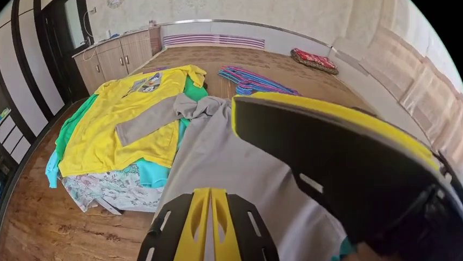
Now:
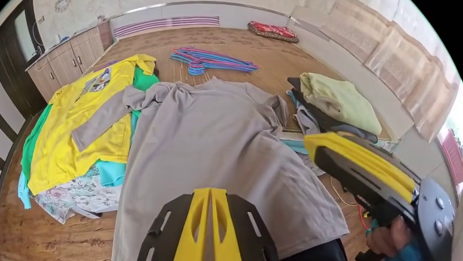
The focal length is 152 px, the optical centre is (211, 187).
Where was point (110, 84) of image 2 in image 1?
[160, 88]
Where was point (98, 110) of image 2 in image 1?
[146, 111]
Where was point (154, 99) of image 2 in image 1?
[205, 111]
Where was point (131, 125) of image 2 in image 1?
[178, 132]
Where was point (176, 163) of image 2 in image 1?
[222, 178]
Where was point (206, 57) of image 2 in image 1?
[253, 78]
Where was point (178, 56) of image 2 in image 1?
[226, 73]
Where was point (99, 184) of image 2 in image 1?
[133, 183]
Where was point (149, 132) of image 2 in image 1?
[198, 142]
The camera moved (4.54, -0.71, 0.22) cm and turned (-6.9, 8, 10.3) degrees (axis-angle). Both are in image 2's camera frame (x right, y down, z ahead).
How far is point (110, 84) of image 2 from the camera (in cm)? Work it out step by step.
In image 1: (160, 88)
Lens distortion: too large to triangulate
Depth by eye ≈ 43.4 cm
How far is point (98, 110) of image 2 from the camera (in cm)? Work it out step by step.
In image 1: (146, 111)
Lens distortion: too large to triangulate
Depth by eye ≈ 37.6 cm
